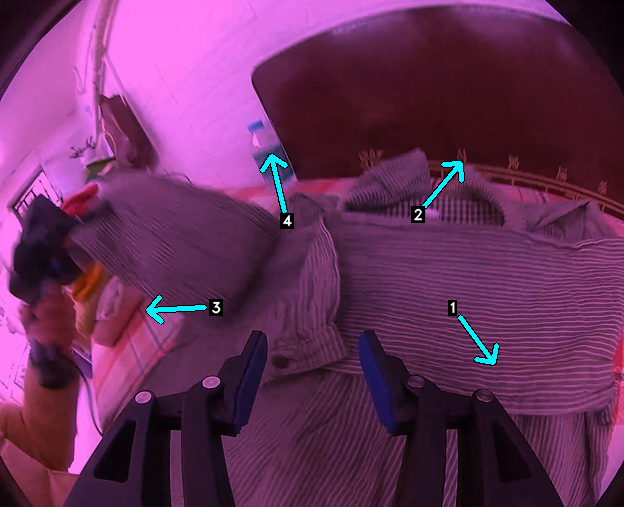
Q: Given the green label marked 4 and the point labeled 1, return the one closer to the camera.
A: The point labeled 1 is in front.
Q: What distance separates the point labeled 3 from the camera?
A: Approximately 352 millimetres.
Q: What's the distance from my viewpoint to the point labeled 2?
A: Roughly 251 millimetres.
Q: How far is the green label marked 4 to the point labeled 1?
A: About 457 millimetres apart.
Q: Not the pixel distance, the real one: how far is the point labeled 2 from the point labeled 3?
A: Around 537 millimetres.
